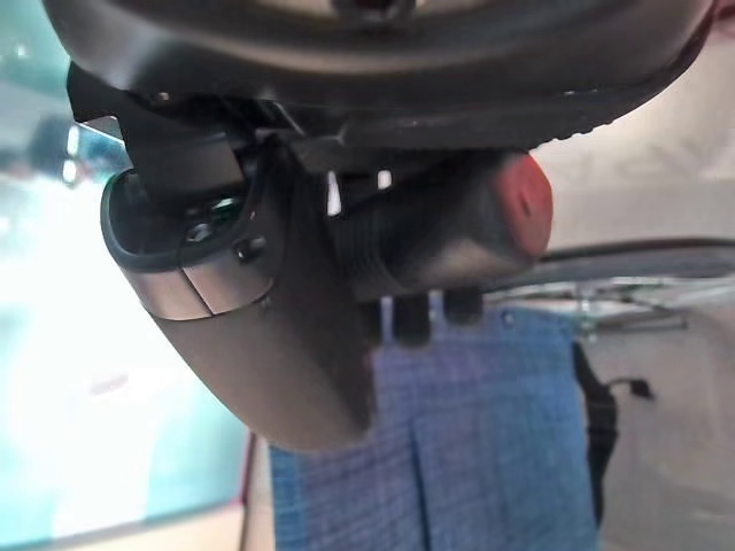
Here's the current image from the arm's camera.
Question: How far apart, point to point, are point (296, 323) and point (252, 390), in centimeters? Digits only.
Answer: 2.5

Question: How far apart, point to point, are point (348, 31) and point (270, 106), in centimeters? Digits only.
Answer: 1.7

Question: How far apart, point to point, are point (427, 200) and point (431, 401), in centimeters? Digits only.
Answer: 22.1

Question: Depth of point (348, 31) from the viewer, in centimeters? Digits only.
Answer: 4.4

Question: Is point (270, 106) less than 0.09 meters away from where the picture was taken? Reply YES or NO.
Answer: YES

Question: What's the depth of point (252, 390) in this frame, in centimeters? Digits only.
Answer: 8.2

